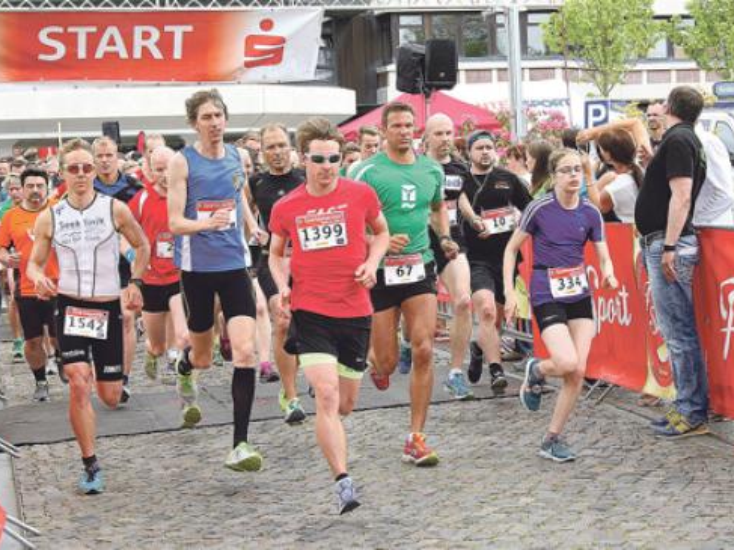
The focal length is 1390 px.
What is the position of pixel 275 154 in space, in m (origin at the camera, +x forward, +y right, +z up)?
(9.89, -0.65, 0.86)

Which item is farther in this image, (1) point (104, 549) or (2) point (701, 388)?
(2) point (701, 388)

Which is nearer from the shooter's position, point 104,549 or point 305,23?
point 104,549

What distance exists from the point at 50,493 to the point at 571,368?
10.1 ft

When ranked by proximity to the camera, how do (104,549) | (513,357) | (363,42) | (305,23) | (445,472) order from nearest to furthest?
(104,549) < (445,472) < (513,357) < (305,23) < (363,42)

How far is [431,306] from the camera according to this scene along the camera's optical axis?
8409 millimetres

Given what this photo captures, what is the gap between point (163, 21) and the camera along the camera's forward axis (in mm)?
22715

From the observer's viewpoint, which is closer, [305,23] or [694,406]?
[694,406]

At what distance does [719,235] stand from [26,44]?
52.7 ft

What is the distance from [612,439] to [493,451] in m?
0.78

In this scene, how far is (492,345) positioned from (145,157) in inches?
126

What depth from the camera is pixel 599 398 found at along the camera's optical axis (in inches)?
396

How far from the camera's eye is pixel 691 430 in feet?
28.0

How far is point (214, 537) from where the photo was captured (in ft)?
22.0

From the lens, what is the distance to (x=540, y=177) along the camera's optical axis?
10461mm

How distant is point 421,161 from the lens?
8.45 metres

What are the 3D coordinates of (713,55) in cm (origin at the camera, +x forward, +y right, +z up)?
(4864, 1208, 767)

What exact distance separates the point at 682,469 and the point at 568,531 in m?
1.46

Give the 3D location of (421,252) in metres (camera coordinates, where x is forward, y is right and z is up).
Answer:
(8.43, 0.33, 0.14)

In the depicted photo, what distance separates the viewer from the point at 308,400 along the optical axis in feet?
34.9

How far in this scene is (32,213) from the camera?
12.0 metres

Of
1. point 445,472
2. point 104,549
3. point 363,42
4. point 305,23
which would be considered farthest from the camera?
point 363,42

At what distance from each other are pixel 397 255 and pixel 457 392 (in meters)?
2.27
